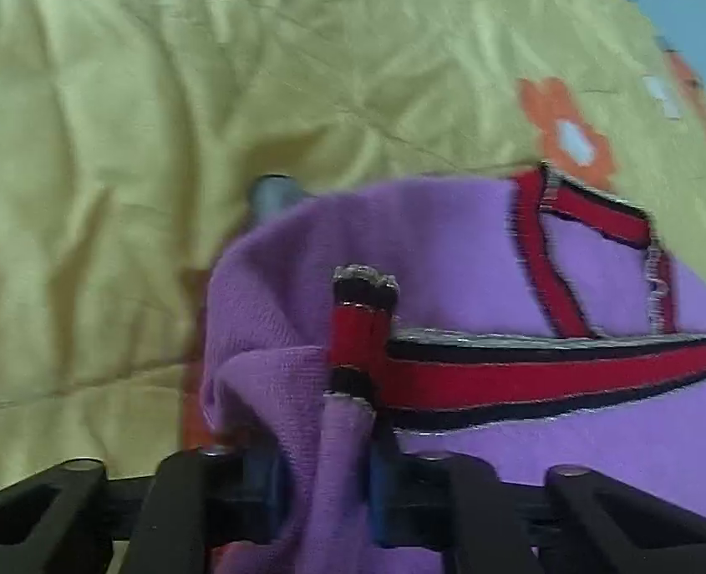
Q: Find the real distance, not the image one, between the surface at x=259, y=214 and the surface at x=689, y=321. (in cm)
A: It comes to 30.1 centimetres.
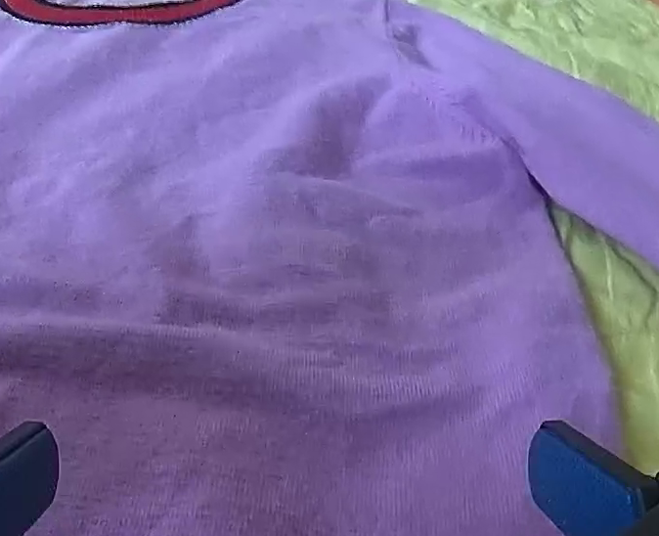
Q: Find the real distance, not the image one, between the surface at x=167, y=86 and the purple sweater seen at x=158, y=210. (in cm)
A: It comes to 9.7 centimetres.
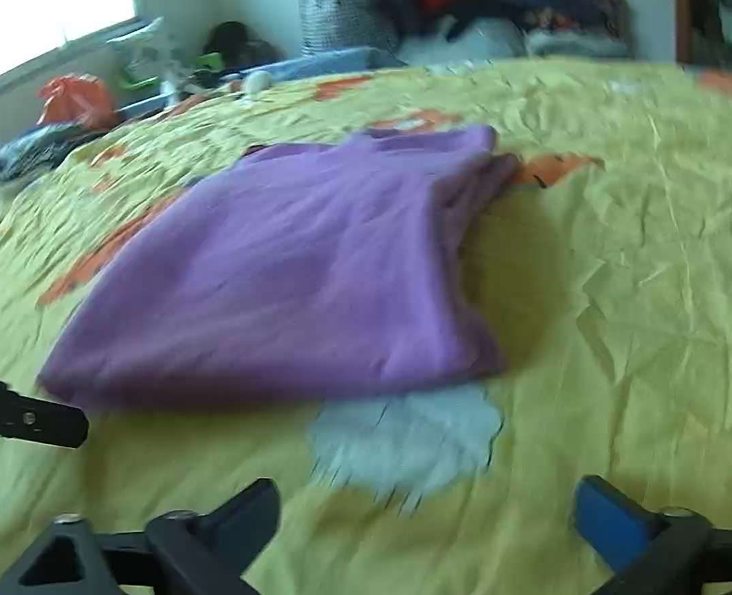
Q: Find the real distance, not the image one, between the surface at x=3, y=319 and the surface at x=637, y=352. (in cm)
A: It comes to 53.0 centimetres.
